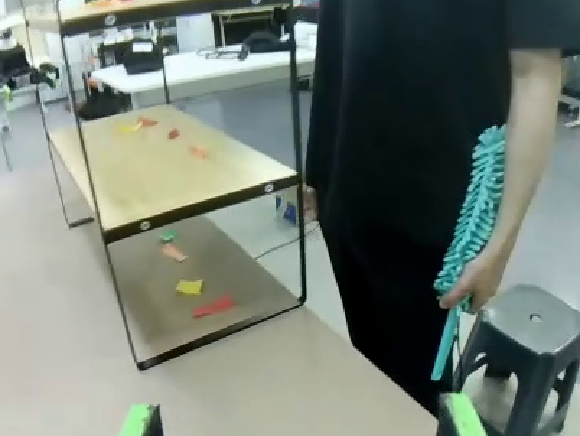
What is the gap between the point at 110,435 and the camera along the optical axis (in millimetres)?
423

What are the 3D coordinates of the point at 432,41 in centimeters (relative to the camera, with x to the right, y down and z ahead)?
(18.8, -23.5, 64.7)

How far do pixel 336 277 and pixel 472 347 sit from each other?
499 mm

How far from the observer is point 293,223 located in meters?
2.620

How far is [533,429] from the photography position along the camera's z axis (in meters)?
1.175

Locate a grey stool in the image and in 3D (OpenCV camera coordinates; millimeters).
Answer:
[525, 328], at (578, 261, 1163)

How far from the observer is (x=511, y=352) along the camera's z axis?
1.149 m

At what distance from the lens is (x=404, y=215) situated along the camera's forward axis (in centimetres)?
77.2

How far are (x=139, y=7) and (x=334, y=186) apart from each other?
1.665 ft

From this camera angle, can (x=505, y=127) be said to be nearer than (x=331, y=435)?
No

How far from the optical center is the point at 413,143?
72.4 centimetres

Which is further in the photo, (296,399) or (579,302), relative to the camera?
(579,302)

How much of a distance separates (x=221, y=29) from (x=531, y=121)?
427.3 centimetres

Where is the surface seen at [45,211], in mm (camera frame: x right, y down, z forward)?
(-441, -16, 871)

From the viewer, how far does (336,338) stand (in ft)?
1.764

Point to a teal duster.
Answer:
(472, 234)

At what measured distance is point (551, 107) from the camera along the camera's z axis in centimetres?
62.5

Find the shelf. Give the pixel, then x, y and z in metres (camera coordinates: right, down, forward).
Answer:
(172, 162), at (-0.133, -0.064, 0.579)

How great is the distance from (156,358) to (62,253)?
0.312 meters
